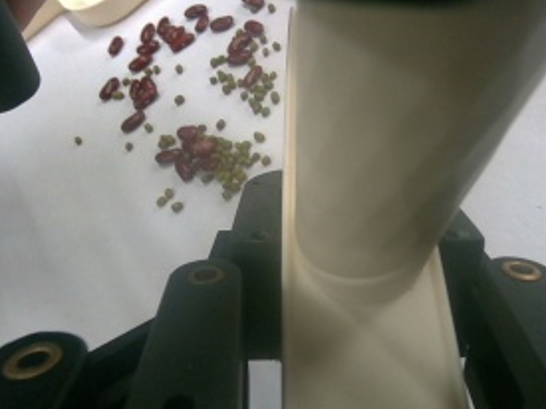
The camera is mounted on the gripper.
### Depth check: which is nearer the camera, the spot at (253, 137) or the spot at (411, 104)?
Going with the spot at (411, 104).

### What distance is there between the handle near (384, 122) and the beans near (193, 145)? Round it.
Approximately 19 centimetres.

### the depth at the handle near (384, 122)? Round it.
5 centimetres from the camera.

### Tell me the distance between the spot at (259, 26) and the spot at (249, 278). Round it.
About 21 centimetres.

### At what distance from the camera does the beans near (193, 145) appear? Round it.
It's about 23 centimetres away.

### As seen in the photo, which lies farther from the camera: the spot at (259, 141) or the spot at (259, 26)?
the spot at (259, 26)

